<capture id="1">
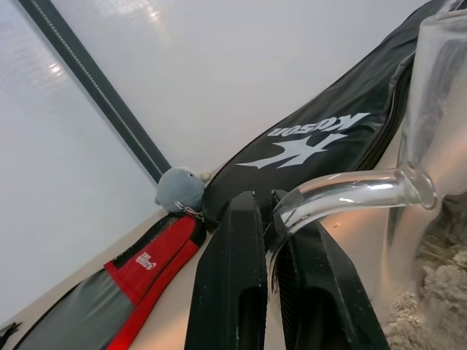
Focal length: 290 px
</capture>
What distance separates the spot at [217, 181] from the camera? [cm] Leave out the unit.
42.6

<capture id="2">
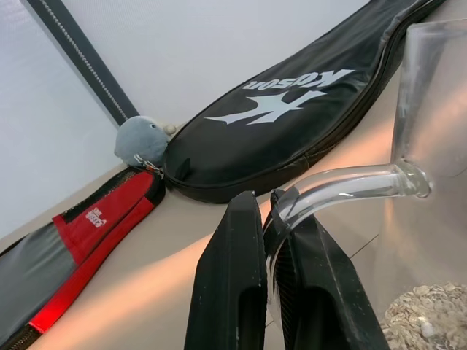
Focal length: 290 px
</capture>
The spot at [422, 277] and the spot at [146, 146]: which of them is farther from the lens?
spot at [146, 146]

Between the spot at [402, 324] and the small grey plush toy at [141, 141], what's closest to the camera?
spot at [402, 324]

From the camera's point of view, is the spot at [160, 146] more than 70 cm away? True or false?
False.

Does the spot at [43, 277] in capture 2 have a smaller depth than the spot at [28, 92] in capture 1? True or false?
True.

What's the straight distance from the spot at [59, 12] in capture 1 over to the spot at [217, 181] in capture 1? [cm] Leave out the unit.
51.8

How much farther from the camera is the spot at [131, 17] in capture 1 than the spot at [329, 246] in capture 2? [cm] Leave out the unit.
57.5

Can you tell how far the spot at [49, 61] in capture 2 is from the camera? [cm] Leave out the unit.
58.2

